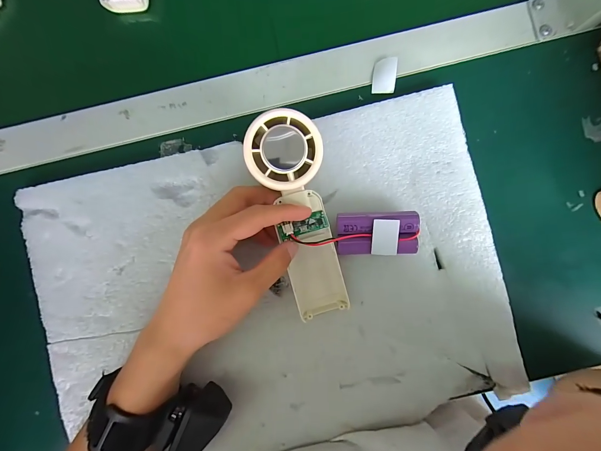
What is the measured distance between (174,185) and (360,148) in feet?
0.559

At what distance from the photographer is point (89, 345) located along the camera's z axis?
9.71 inches

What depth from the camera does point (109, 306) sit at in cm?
24.8

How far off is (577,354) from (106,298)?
16.69 inches

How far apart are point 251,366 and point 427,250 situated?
187 millimetres

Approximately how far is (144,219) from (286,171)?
14.2 cm

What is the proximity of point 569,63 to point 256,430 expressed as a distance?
439 millimetres

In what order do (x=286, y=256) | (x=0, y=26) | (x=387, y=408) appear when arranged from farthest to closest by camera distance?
(x=0, y=26) → (x=387, y=408) → (x=286, y=256)

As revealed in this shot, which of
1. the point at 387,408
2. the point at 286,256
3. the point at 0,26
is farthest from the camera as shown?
the point at 0,26

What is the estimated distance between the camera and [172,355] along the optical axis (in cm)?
18.7

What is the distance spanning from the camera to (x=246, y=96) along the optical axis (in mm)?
261

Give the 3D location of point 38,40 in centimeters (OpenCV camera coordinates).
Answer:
(-28.6, -20.2, 30.4)

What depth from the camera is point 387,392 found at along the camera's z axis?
0.243 m

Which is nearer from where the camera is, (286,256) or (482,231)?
(286,256)

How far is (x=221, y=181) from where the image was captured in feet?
0.820

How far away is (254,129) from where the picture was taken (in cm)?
19.2

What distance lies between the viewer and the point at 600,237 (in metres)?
0.253

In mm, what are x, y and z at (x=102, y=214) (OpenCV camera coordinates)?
(-176, -10, 248)

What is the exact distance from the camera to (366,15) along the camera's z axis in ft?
1.941

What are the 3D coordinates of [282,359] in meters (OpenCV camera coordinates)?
(-0.016, 0.118, 0.245)

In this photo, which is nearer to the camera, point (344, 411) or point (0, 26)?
point (344, 411)

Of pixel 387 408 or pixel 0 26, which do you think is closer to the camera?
pixel 387 408

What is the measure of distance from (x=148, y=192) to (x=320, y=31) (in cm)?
57.4
